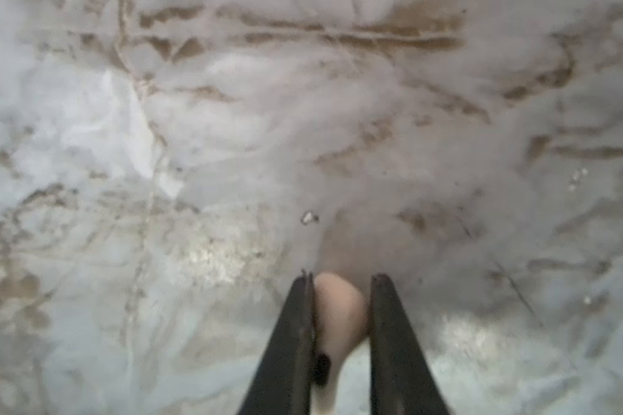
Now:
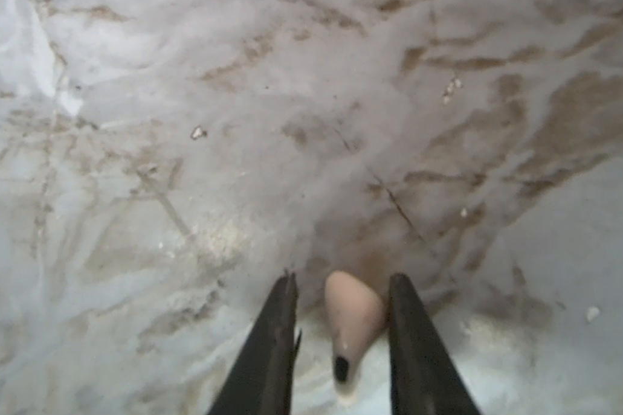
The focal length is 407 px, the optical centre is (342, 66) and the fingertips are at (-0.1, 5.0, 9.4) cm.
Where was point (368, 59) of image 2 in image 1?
[493, 146]
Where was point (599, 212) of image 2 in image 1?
out of view
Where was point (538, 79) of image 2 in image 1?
out of view
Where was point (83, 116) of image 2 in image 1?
[183, 199]
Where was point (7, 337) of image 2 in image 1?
out of view
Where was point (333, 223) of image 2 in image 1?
[450, 310]
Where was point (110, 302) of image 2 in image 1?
[206, 391]
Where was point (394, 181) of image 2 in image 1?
[516, 268]
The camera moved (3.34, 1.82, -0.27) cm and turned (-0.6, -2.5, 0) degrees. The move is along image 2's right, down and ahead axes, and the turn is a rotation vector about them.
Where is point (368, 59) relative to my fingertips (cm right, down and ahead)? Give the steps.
Match in image 1: (493, 146)
Lens distortion: small
Corrected for the turn = (493, 146) rotated by (0.6, 2.5, 0) degrees = (513, 143)
Parallax in x = 513 - 368 = 145 px
Pixels from centre = 513 - 342 = 171 px
Depth = (focal length · move right - pixels from centre · move ahead) / parallax = (407 · 3.34 - 171 · (-0.27)) / 145 = (1359.38 - (-46.17)) / 145 = 1405.55 / 145 = 9.7 cm
Right of the camera = (x - centre x) · depth / focal length = (368 - 342) · 9.7 / 407 = 0.6 cm
Down from the camera = (y - centre y) · depth / focal length = (59 - 66) · 9.7 / 407 = -0.2 cm
Offset = (right, down, depth) - fingertips = (0.6, -0.2, 9.7) - (-0.1, 5.0, 9.4) = (0.7, -5.2, 0.3) cm
Would closing now pinch that exact spot? no
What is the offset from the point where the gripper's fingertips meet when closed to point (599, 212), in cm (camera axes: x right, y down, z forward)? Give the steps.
Match in image 1: out of view, so can't triangulate
Depth ≈ 9.3 cm
Right of the camera ≈ 5.9 cm
Down from the camera ≈ 3.1 cm
Offset = (right, down, depth) - fingertips = (5.9, 3.1, 9.3) - (-0.1, 5.0, 9.4) = (6.0, -1.9, -0.1) cm
Would closing now pinch that exact spot? no
